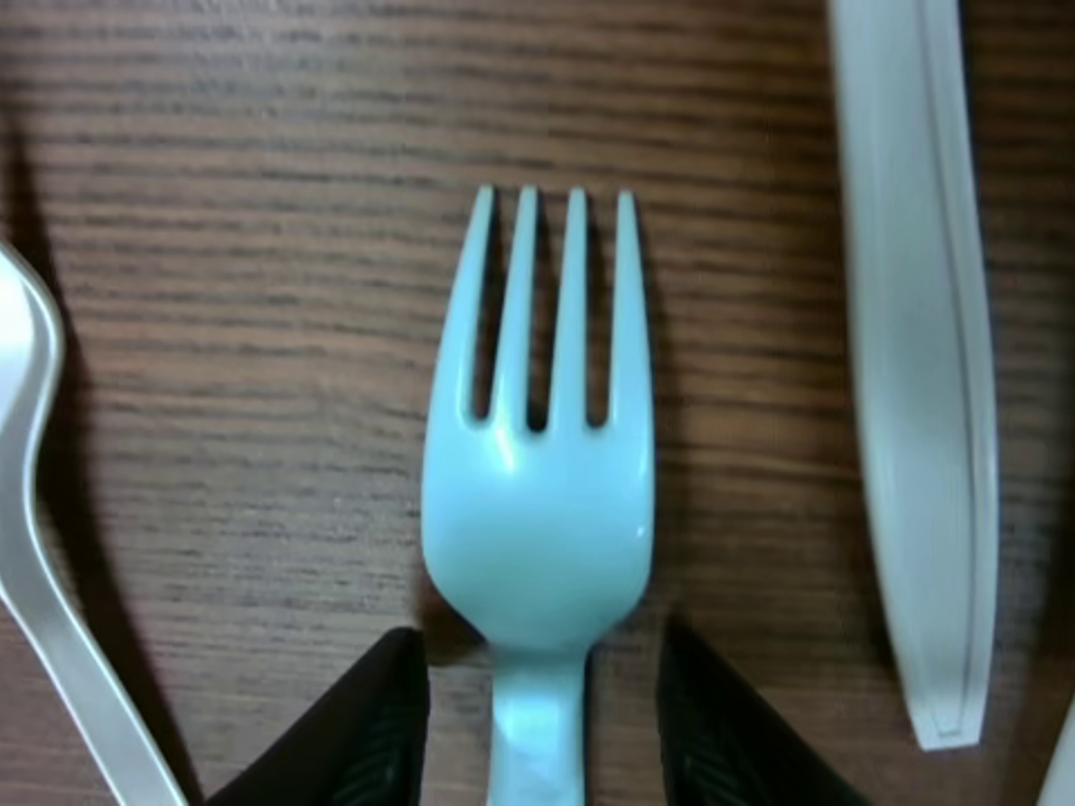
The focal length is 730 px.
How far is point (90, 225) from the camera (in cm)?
8.3
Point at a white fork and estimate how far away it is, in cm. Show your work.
Position in the image: (536, 518)
Edge pixels: (424, 497), (652, 497)
Span in pixels = 652 - 424 = 228 px
Real span ≈ 2.6 cm
Distance from the camera = focal length × real span / span in pixels = 730 × 2.6 / 228 = 8.3 cm
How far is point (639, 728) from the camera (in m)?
0.102
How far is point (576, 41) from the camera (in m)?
0.070
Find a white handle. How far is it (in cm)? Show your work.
Position in the image: (536, 753)
Edge pixels: (494, 728), (584, 730)
Span in pixels = √((584 - 494)² + (730 - 728)²) = 90 px
Real span ≈ 1.2 cm
Distance from the camera = focal length × real span / span in pixels = 730 × 1.2 / 90 = 9.7 cm
